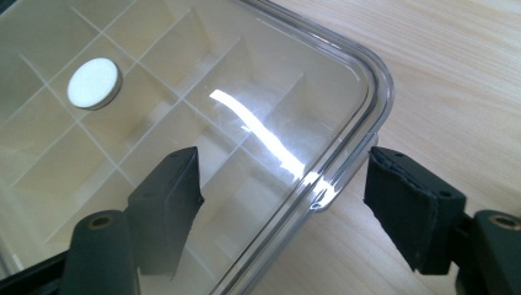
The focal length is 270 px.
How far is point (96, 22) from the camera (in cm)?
25.8
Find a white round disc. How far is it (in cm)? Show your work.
Position in the image: (92, 84)
Edge pixels: (73, 105), (115, 63)
Size in pixels = sqrt((115 - 73)**2 + (105 - 63)**2) = 59 px
Actual size ~ 3.5 cm
Distance from the camera = focal length * actual size / size in pixels = 270 * 3.5 / 59 = 16.0 cm
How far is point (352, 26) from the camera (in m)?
0.238
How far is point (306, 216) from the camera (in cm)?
11.3
